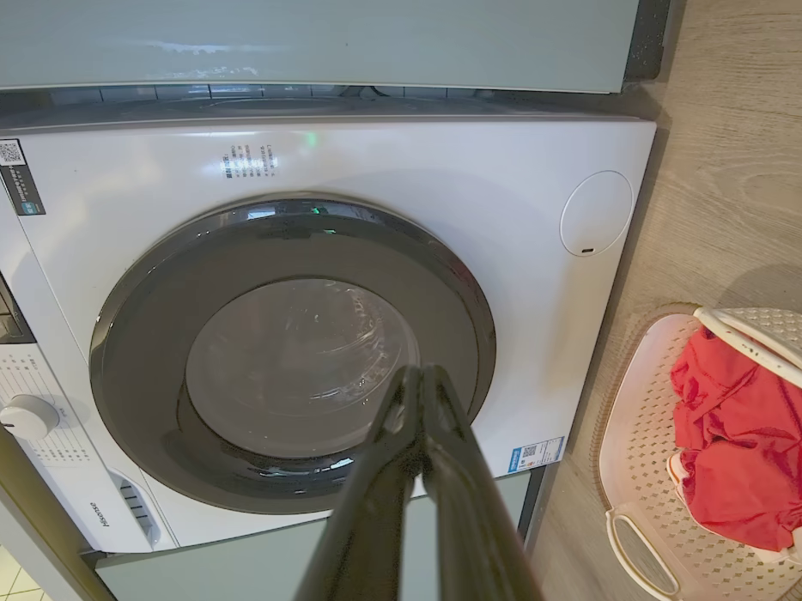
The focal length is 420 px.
In this shot, the vertical image direction of the washing machine located at x=191, y=263 with respect to the laundry basket located at x=634, y=434 is up.
The way the washing machine located at x=191, y=263 must go, vertically in the frame, to land at the round knob is down.
To place the washing machine located at x=191, y=263 at the laundry basket located at x=634, y=434, the robot would have to move it horizontally to the right in the image.
Left/right direction to push the laundry basket located at x=634, y=434 to the round knob: left.
